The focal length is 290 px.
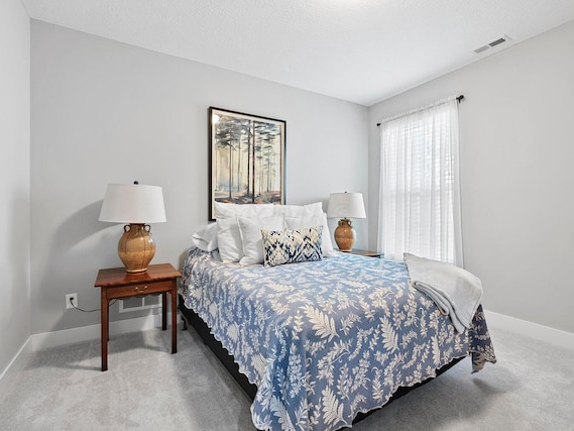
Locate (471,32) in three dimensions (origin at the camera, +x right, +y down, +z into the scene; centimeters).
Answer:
(156, -154, 247)

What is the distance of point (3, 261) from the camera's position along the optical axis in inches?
70.4

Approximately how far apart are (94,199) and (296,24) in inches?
87.9

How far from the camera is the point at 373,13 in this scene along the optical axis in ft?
7.28

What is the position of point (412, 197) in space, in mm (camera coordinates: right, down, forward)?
(1517, -220, 3540)

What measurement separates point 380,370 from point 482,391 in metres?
0.90

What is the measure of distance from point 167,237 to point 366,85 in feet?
9.35

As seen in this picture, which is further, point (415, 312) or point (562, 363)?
point (562, 363)

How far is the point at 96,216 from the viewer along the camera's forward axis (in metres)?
2.50

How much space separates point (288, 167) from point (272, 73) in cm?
104

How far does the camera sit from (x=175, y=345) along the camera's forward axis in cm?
221

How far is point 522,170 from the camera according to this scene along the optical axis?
105 inches

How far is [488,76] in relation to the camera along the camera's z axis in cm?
288

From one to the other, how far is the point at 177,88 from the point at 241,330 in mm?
2409

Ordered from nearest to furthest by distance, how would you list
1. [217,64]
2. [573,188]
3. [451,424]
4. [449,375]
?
[451,424]
[449,375]
[573,188]
[217,64]

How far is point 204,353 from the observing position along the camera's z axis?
87.4 inches

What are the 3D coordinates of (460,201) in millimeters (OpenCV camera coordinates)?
(1848, -150, 3113)

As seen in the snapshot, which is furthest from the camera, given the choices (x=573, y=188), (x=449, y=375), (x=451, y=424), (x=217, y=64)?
(x=217, y=64)

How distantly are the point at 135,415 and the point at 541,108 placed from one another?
12.3 ft

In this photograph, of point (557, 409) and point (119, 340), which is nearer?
point (557, 409)

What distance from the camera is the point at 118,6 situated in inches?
84.3

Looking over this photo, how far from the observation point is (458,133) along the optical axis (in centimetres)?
312

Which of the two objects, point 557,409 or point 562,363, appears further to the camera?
point 562,363
